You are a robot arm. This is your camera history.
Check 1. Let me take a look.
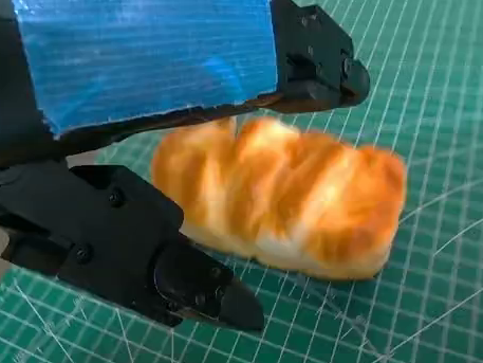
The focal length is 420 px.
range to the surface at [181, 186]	17.6 centimeters.
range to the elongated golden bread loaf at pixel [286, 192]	15.8 centimeters.
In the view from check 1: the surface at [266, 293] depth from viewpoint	17.9 centimeters.
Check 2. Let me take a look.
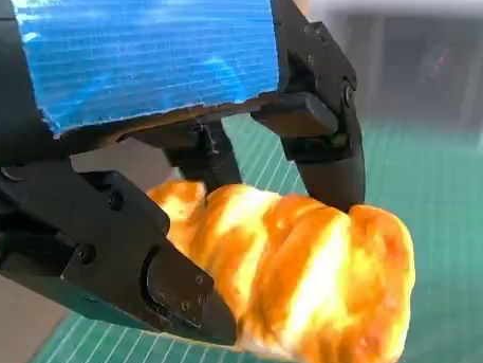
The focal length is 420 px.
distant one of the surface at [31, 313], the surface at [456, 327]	The surface at [31, 313].
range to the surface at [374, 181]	30.4 centimeters.
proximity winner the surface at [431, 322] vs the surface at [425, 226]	The surface at [431, 322].
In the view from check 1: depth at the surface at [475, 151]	19.5 centimeters.
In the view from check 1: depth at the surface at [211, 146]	17.8 centimeters.
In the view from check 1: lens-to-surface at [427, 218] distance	18.1 centimeters.
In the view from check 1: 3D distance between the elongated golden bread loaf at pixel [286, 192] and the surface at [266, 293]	4.9 centimeters.
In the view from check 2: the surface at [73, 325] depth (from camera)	24.2 centimeters.
